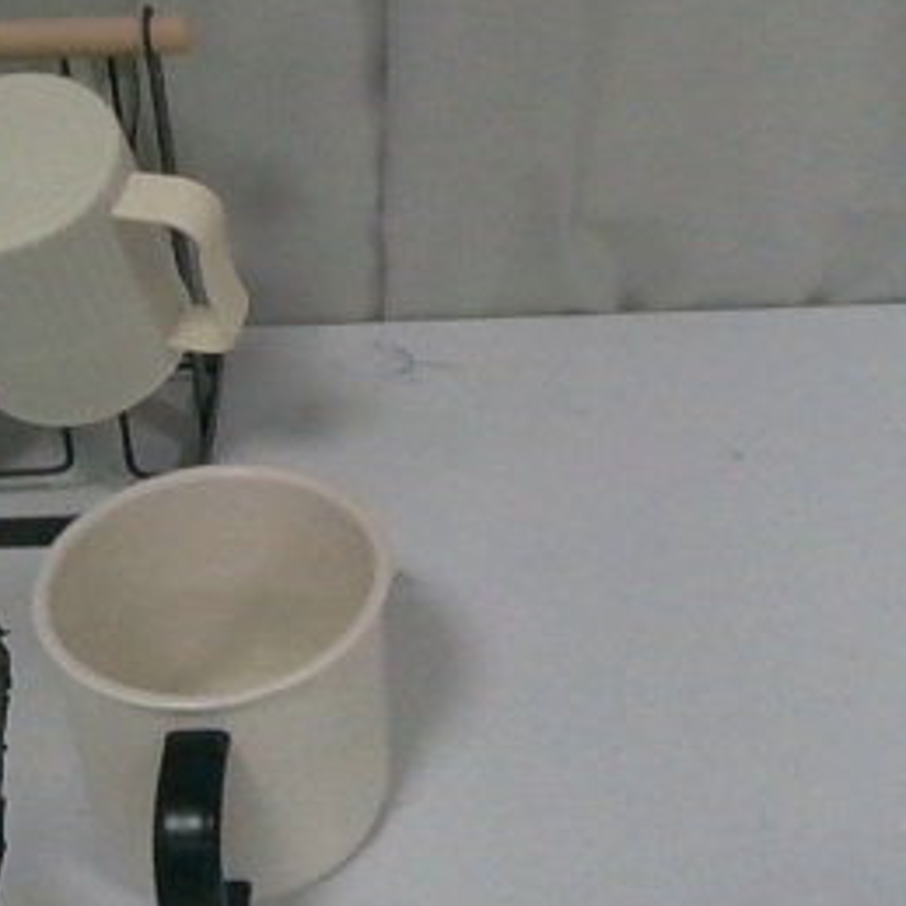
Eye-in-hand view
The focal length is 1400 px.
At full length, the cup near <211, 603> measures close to 12 centimetres.
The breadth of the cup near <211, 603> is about 8 centimetres.
